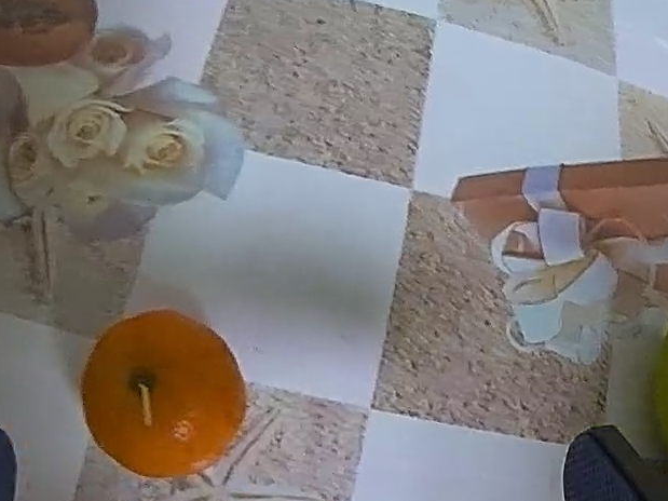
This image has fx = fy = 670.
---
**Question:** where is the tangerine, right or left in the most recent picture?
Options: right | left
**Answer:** left

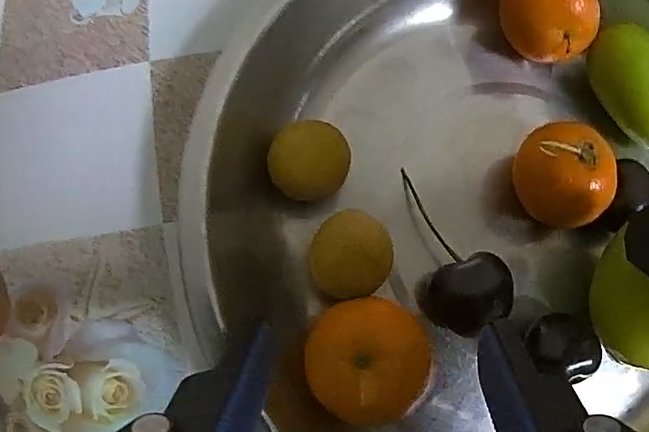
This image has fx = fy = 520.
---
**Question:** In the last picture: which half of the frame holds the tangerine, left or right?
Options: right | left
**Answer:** right

